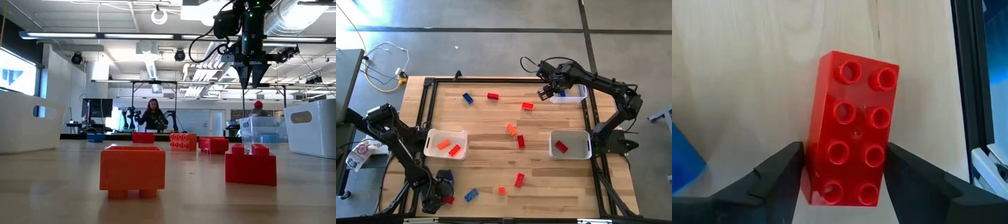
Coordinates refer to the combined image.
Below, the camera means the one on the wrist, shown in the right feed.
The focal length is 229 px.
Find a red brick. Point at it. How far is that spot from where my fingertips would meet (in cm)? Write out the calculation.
Where the fingertips would meet: at (845, 154), depth ≈ 11.0 cm
Red brick: at (853, 128), depth ≈ 9.0 cm
Forward = object depth − fingertip depth = 9.0 − 11.0 = -2.0 cm
Right of the fingertips ≈ 0.2 cm
Down from the fingertips ≈ -1.3 cm
Total distance = √(forward² + right² + down²) = √((-2.0)² + 0.2² + (-1.3)²) = 2.4 cm
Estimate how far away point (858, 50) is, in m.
0.103
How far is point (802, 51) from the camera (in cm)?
9.7
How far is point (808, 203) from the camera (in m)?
0.090
